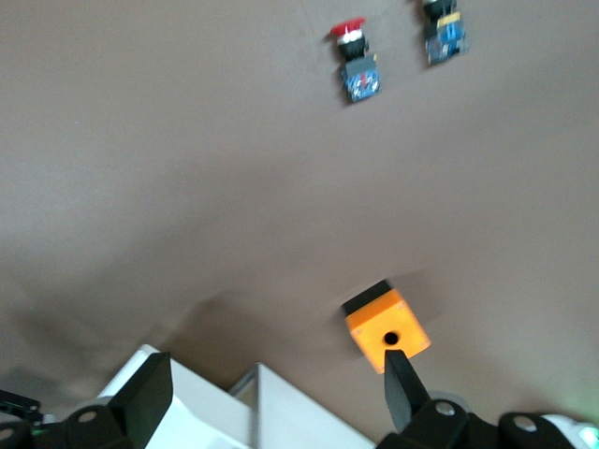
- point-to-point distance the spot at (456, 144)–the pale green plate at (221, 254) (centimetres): pale green plate not found
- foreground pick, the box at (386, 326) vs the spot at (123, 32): spot at (123, 32)
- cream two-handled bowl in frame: false
